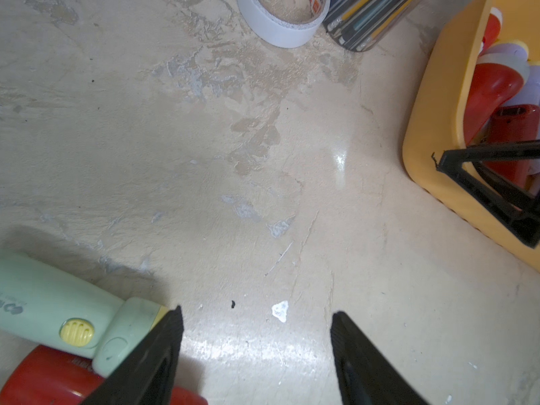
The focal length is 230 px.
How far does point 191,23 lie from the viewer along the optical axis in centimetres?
20.2

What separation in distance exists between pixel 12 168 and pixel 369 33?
0.33 metres

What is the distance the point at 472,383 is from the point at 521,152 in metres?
0.26

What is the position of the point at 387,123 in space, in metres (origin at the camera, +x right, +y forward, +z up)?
(0.135, 0.265, 0.086)

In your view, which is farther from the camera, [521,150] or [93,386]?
[521,150]

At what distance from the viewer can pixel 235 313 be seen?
7.71 inches

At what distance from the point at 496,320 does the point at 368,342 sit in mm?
341

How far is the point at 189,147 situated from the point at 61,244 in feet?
0.38

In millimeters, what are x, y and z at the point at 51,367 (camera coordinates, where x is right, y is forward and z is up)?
(-132, 133, -93)

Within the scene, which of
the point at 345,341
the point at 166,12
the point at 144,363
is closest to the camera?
the point at 144,363

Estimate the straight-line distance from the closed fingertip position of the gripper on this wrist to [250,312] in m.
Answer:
0.11

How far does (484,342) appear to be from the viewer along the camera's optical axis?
287 mm

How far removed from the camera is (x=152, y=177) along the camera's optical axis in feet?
0.60

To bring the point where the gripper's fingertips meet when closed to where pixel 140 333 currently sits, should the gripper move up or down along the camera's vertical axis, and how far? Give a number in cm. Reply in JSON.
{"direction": "down", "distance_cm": 2.7}

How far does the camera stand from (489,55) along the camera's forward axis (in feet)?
0.84

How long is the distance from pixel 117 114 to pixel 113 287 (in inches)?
5.02

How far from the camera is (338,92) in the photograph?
24.7 centimetres

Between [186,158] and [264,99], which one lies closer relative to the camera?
[186,158]

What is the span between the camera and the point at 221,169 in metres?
0.20

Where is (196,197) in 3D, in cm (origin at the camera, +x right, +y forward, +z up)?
(-6.4, 19.2, 0.4)

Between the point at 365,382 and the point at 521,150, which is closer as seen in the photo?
the point at 365,382

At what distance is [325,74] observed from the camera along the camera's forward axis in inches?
9.59

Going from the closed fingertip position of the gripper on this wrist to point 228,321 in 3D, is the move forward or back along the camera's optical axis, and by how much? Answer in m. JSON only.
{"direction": "forward", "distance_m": 0.097}

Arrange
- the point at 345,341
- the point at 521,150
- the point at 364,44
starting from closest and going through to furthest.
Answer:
the point at 345,341
the point at 521,150
the point at 364,44

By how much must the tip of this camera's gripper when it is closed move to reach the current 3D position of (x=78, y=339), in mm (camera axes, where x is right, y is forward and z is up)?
(-108, 33, -28)

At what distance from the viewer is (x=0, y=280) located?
0.406ft

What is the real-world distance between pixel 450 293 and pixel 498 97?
0.21 meters
